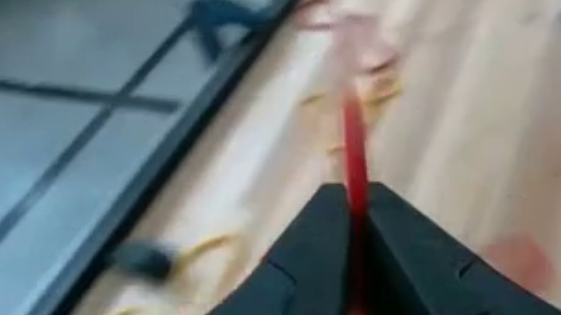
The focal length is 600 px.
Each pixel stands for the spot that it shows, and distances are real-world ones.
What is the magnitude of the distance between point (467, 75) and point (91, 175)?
1694mm

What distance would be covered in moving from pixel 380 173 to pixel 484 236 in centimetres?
8.5

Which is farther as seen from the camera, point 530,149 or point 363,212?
point 530,149

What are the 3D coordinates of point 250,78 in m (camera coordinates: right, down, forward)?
(-0.026, -0.071, 0.537)

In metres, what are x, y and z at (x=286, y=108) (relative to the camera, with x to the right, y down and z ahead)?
(0.005, -0.041, 0.492)

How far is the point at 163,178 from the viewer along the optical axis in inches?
18.37

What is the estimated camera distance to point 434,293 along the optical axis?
0.219ft

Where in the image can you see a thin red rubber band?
[350, 171]

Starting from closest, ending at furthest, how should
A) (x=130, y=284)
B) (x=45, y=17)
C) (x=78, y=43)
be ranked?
(x=130, y=284), (x=78, y=43), (x=45, y=17)

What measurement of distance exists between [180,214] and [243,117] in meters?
0.103

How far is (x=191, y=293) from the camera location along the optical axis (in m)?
0.389

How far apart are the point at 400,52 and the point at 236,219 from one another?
201 mm

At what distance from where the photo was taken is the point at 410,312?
0.070 m

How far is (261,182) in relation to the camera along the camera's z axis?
17.35 inches

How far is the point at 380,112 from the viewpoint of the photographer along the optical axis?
17.87 inches

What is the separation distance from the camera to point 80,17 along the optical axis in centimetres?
285.7

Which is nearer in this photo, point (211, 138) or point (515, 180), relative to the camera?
point (515, 180)

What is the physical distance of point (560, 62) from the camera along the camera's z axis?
43.2 centimetres
